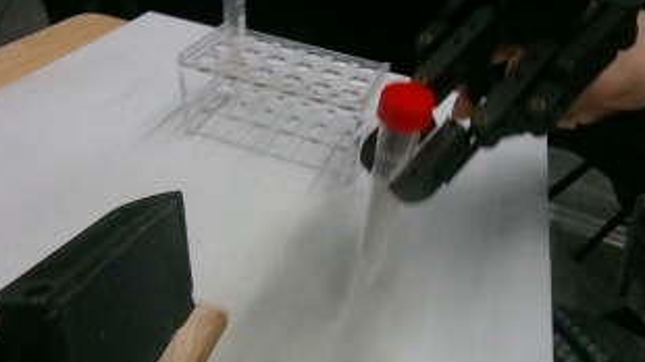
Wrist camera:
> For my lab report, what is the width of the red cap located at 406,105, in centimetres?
2.1 cm.
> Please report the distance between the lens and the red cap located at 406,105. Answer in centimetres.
17.1 cm.
